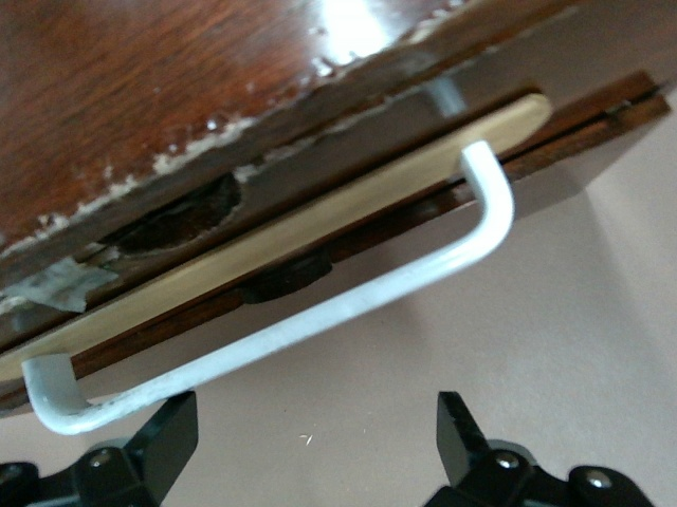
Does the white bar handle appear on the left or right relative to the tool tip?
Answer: left
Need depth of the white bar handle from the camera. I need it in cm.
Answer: 11.9 cm
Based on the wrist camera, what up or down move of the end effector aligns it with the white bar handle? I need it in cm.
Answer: up: 2.3 cm
